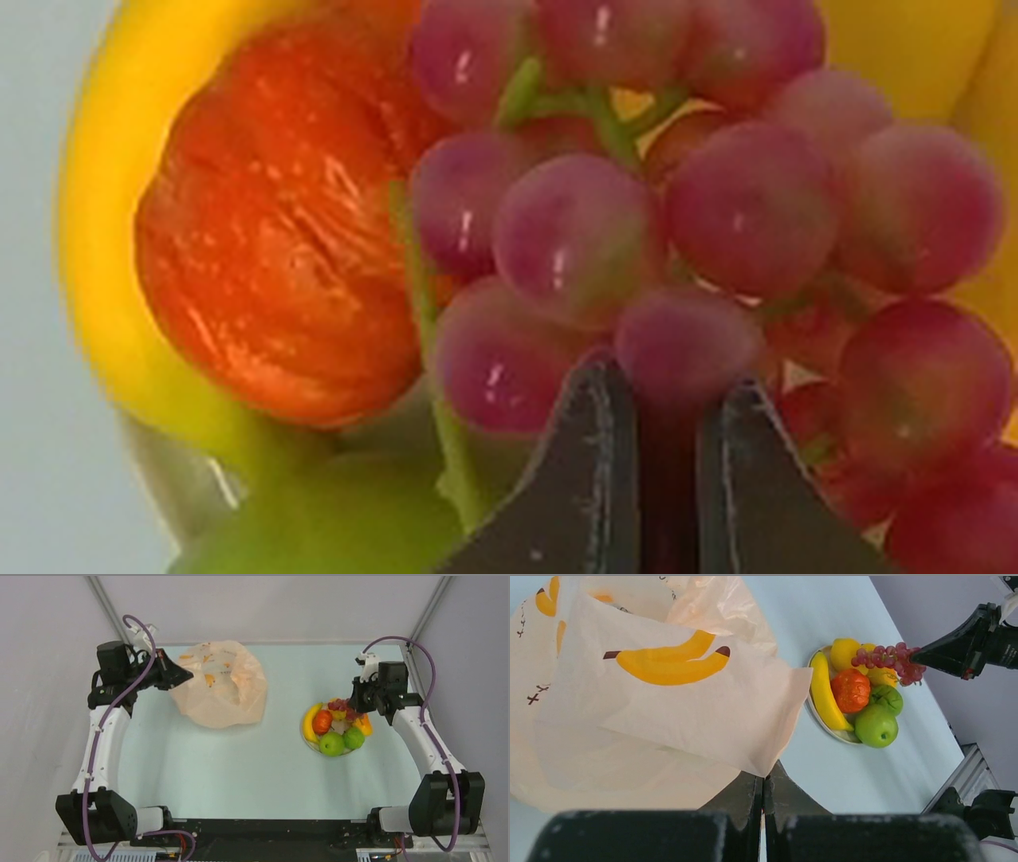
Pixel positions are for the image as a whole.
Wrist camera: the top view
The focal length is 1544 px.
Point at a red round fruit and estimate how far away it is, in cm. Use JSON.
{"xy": [281, 214], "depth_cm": 22.6}
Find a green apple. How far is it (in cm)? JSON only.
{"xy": [300, 568], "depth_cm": 24.3}
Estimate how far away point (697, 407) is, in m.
0.132
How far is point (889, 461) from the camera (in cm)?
15.8
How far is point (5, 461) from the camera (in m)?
0.323
